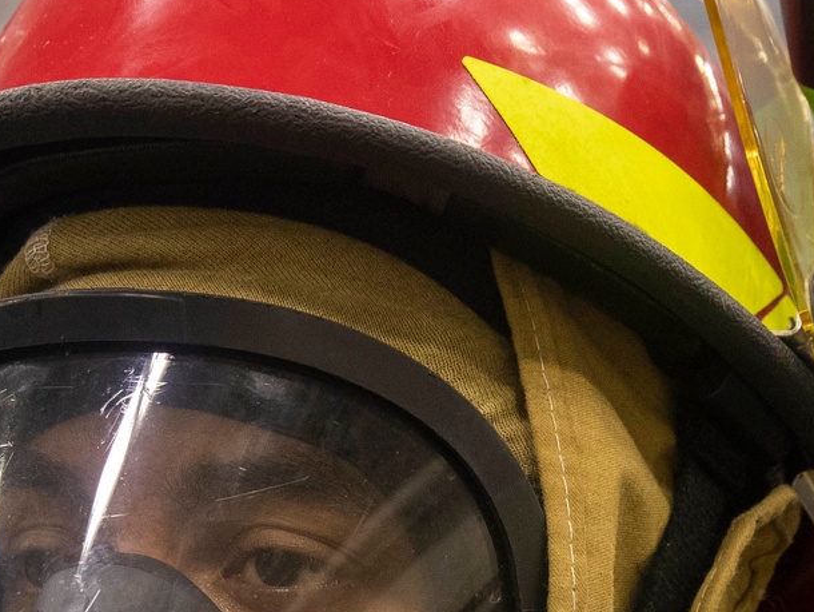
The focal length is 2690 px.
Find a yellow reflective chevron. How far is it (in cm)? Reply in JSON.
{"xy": [634, 187], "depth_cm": 68.7}
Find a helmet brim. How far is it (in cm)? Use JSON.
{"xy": [474, 211], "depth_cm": 66.8}
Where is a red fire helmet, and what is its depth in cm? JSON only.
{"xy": [429, 163], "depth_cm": 64.6}
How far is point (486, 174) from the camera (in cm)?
64.8
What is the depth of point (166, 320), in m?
0.648
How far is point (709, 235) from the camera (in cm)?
70.3
